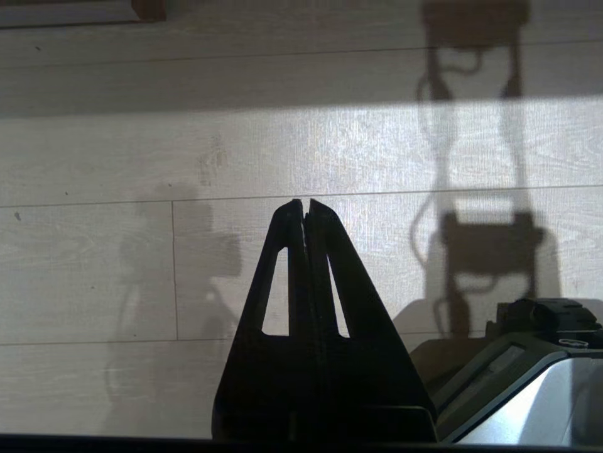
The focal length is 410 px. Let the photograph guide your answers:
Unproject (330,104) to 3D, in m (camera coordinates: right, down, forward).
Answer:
(0.039, -0.169, 0.570)

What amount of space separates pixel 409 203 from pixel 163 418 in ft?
1.51

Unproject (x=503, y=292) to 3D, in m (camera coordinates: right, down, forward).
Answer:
(0.280, 0.092, 0.589)

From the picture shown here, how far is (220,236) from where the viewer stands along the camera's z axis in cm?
56.4

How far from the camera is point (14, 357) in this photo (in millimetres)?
548

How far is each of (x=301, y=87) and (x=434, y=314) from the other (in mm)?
367

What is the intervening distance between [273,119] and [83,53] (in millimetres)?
282

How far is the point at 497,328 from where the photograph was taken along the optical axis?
0.59 m

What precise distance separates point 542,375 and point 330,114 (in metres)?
0.39

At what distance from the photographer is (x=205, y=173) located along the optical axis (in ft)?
1.84

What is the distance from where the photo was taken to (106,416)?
55.6cm

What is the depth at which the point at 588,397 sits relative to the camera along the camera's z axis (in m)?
0.34

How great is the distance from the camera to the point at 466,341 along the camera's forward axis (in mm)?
587

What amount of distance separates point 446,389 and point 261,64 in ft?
1.50

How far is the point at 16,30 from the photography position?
0.54 meters

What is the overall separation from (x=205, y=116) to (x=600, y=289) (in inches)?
23.53

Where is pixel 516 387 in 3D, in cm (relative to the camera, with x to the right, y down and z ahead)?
(17.3, 13.1, 34.2)

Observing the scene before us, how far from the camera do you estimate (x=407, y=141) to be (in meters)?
0.58
